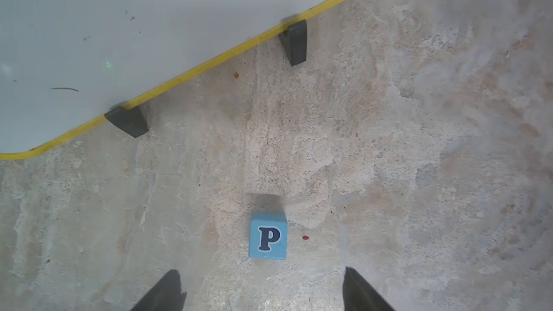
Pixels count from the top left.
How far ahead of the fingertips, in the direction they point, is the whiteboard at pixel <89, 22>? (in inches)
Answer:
2.7 in
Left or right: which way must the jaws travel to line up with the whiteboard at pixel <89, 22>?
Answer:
left
